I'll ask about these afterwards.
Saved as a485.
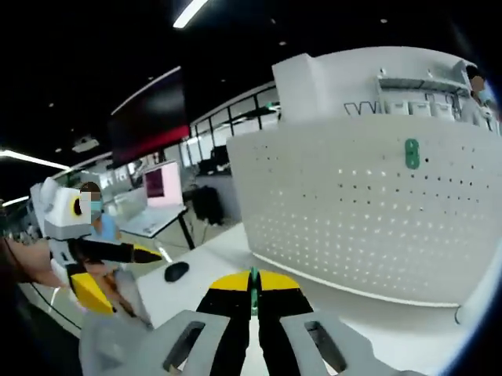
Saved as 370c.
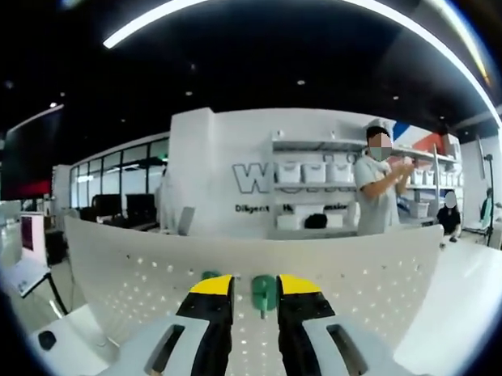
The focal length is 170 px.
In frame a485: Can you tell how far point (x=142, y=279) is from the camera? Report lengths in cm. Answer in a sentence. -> It's 43.5 cm away.
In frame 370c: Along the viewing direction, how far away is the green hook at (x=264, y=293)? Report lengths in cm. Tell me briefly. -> Depth: 14.5 cm.
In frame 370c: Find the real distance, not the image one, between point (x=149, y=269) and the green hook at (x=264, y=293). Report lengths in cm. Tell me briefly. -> 13.9 cm
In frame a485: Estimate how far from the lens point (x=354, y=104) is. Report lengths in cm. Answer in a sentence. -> It's about 192.9 cm away.
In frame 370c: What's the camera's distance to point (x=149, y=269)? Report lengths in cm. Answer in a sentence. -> The camera is 16.5 cm from point (x=149, y=269).
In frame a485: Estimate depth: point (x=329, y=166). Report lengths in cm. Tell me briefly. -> 26.2 cm, roughly.
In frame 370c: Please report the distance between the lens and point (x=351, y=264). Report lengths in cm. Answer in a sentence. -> I'd estimate 13.4 cm.
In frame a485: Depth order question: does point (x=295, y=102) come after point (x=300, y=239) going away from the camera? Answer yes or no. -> Yes
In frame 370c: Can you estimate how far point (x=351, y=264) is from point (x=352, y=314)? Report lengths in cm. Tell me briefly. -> Somewhere around 7.4 cm.
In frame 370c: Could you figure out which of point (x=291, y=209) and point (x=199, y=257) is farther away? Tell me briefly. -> Point (x=291, y=209), I'd say.
